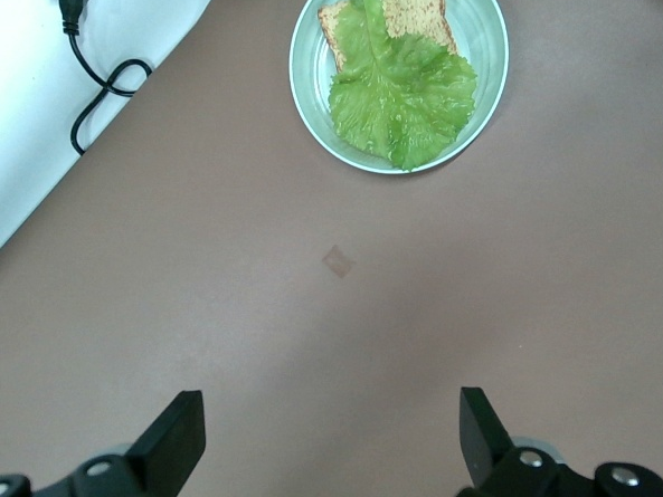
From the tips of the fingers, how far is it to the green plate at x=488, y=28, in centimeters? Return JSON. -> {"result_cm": 34.8}
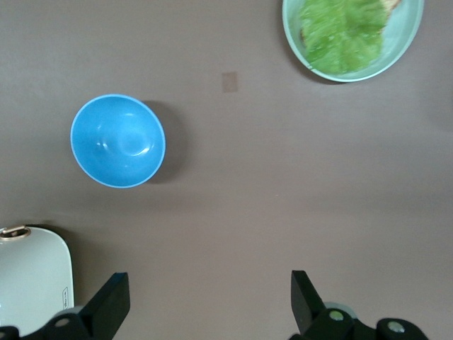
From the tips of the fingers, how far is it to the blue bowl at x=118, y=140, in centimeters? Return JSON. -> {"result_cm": 33.8}
